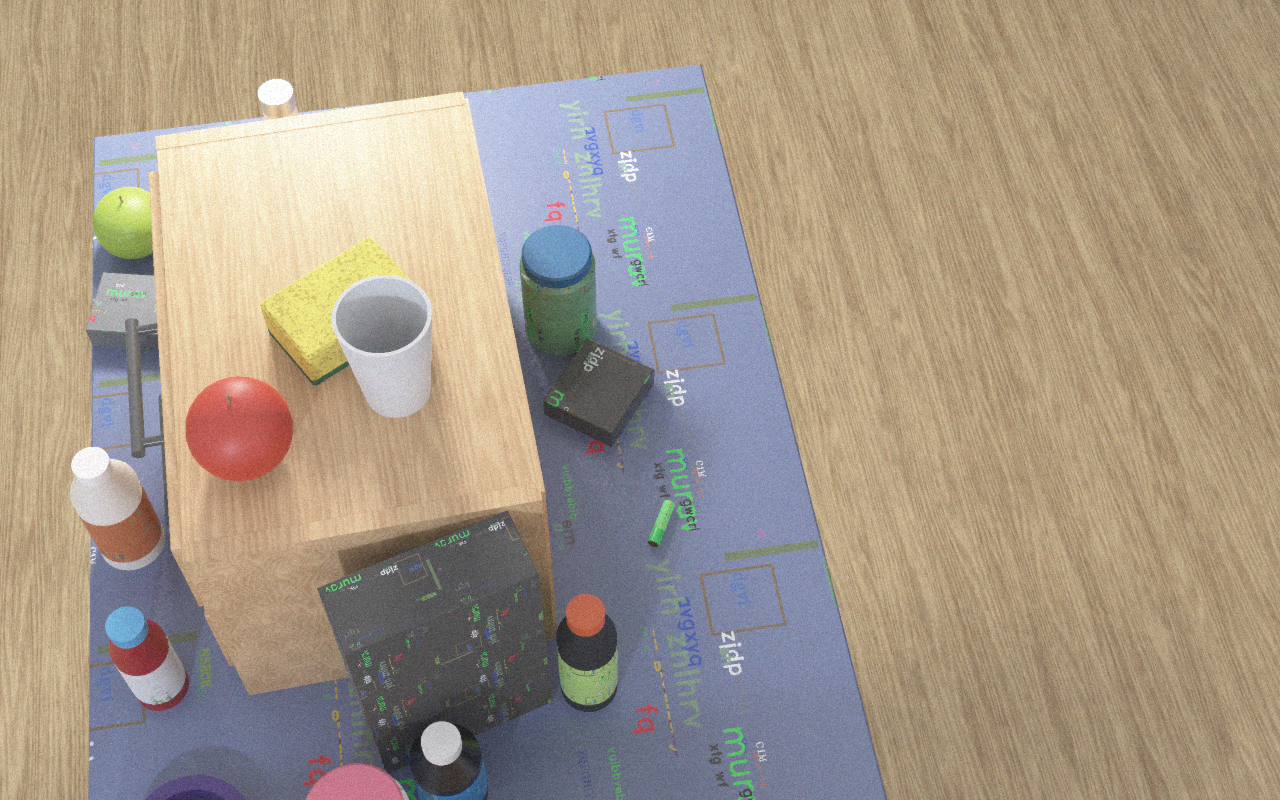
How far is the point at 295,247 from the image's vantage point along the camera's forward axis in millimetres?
1346

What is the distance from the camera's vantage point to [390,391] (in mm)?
1221

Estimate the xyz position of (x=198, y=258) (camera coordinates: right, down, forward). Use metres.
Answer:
(-0.353, -0.113, 1.339)

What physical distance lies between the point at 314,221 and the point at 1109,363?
1712mm

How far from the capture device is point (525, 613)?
1.240 m

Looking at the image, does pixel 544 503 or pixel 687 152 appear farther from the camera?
pixel 687 152

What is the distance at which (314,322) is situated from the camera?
1.259 meters

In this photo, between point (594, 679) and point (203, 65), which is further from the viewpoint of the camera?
point (203, 65)

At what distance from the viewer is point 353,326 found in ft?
4.019

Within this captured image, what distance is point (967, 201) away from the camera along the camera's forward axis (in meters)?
2.904

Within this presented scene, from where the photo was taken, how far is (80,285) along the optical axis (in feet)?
9.177

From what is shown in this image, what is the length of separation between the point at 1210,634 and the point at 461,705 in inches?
59.64

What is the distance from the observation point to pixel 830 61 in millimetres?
3077

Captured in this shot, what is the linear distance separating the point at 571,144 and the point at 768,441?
402 millimetres

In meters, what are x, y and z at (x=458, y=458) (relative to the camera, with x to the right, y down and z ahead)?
(-0.134, 0.043, 1.242)

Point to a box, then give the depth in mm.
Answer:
(443,636), 1209 mm

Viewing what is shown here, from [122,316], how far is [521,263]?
38.6 centimetres

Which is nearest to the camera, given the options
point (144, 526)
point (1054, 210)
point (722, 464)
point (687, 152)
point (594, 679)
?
point (594, 679)
